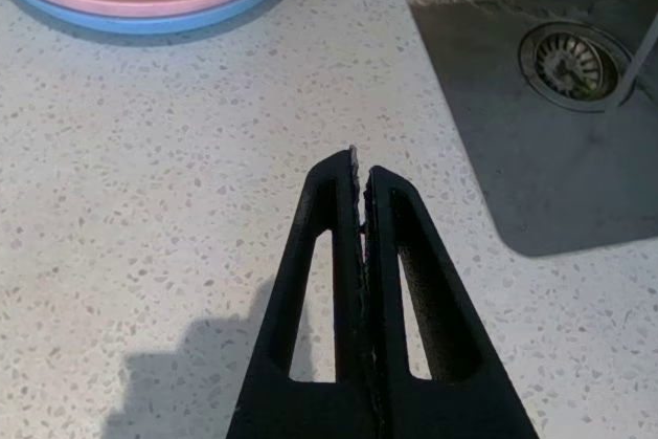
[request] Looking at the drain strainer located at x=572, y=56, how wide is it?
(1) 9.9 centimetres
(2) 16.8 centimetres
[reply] 1
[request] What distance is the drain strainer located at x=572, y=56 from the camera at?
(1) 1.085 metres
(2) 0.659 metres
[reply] 2
